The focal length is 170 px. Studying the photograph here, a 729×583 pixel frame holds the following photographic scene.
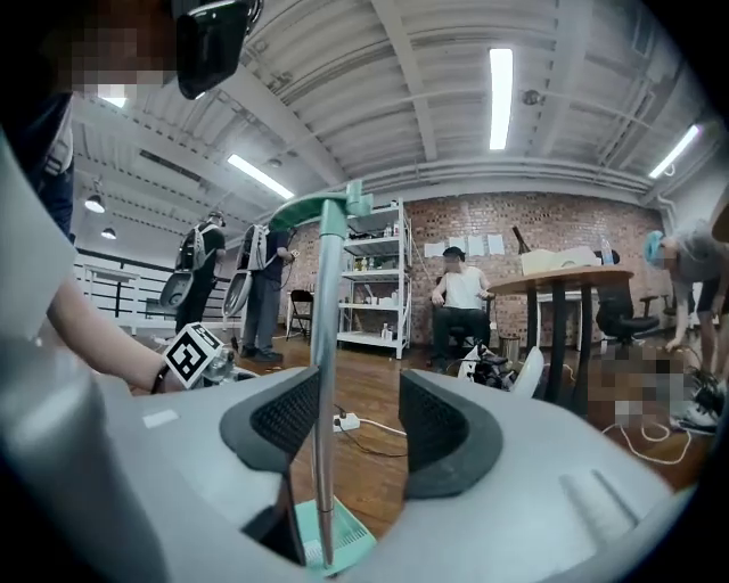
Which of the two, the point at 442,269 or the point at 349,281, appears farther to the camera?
the point at 349,281

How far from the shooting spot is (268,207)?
3301 millimetres

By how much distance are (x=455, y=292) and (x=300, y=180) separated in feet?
10.307

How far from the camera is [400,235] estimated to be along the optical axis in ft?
6.203

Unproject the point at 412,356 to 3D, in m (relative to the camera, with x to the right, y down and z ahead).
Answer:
(0.576, 0.786, 1.833)

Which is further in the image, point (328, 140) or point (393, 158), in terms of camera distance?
point (393, 158)

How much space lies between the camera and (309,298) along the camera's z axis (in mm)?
2319

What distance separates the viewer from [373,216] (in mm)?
2180

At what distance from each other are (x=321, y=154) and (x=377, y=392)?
293.1 cm

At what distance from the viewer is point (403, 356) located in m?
1.819

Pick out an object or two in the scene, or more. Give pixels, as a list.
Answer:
- pole [324,375]

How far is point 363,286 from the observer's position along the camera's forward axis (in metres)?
2.663

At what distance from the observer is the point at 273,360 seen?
142.6 centimetres

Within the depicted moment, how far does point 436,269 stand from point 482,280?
786mm

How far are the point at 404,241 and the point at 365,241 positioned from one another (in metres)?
0.492

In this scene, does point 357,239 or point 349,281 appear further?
point 349,281

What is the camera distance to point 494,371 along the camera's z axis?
612 mm

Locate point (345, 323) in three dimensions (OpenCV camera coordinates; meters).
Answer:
(-0.258, 0.566, 2.646)
